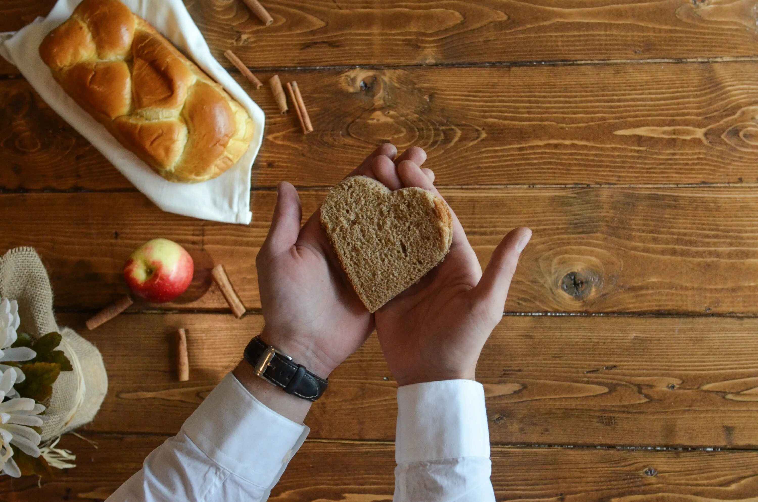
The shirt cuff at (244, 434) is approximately 7.8 cm in width.
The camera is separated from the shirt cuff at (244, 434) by 45.9 cm.
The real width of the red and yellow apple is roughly 6.6 cm.
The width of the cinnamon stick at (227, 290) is 1.2 cm.
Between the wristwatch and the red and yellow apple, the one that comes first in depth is the wristwatch.
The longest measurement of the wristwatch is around 6.8 cm.
